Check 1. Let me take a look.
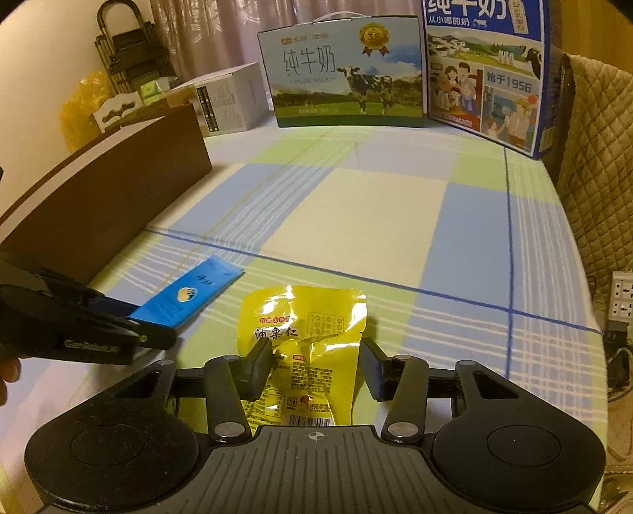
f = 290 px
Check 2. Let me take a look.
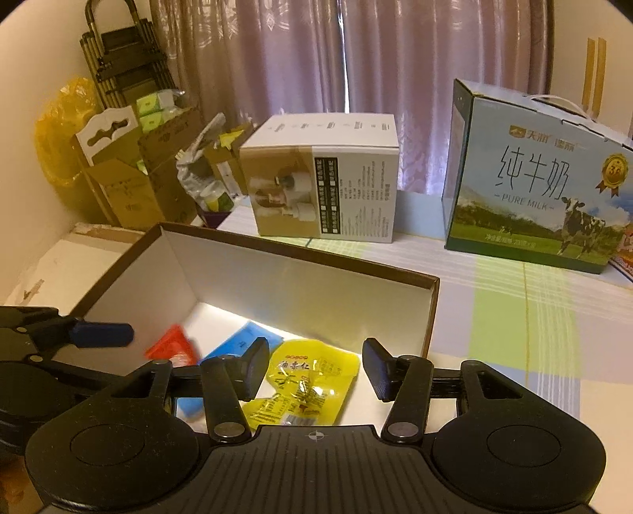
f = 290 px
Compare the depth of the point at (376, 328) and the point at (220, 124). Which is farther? point at (220, 124)
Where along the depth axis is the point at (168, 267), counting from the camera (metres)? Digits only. 0.270
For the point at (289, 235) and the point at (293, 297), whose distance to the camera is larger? point at (289, 235)
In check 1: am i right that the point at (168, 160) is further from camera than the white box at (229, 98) no
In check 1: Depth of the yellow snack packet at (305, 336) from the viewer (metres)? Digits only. 0.150
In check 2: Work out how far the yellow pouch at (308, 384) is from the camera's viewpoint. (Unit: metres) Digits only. 0.230
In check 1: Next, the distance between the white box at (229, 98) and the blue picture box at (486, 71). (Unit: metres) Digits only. 0.469
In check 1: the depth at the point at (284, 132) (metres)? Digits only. 0.503
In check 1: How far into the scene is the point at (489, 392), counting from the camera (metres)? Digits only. 0.072
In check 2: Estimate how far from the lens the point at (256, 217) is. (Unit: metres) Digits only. 0.377
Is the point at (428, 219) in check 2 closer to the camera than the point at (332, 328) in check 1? no
